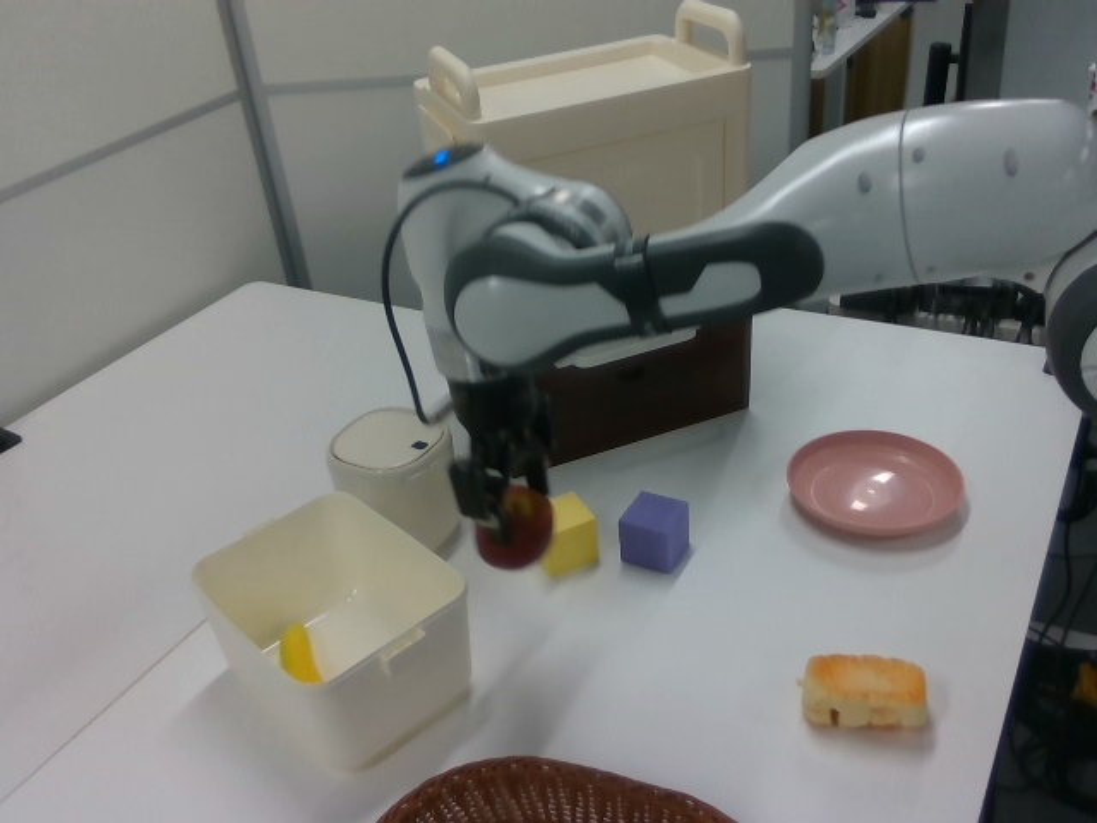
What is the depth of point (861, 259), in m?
0.65
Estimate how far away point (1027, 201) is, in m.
0.60
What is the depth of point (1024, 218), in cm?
60.5
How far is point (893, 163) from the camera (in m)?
0.63
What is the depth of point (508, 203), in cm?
78.0
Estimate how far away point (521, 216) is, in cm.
73.9
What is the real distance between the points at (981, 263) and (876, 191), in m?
0.08
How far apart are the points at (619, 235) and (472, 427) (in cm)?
21.7
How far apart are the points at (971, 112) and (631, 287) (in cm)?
22.7
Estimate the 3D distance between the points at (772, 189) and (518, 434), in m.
0.36
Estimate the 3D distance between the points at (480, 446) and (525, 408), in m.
0.05
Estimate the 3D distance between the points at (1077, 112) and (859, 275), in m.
0.15
